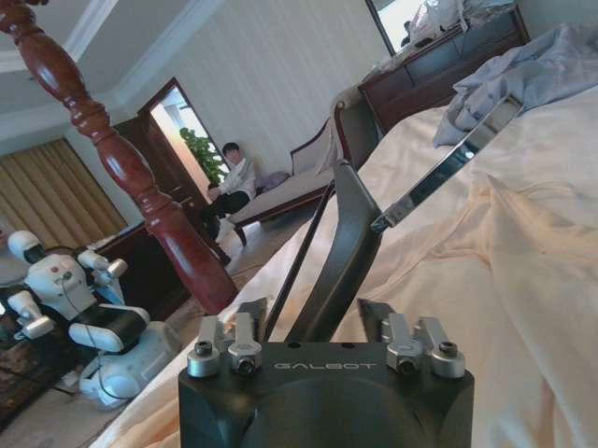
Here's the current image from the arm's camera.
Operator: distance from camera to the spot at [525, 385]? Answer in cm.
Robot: 23.8 centimeters
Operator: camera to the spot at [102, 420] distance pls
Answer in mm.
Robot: 2054 millimeters
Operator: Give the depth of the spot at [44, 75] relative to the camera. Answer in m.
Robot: 0.722 meters
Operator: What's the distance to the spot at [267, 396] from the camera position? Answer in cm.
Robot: 10.6 centimeters
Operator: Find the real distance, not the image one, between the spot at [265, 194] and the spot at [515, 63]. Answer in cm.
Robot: 296.1 centimeters
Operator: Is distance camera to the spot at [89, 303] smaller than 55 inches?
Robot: No
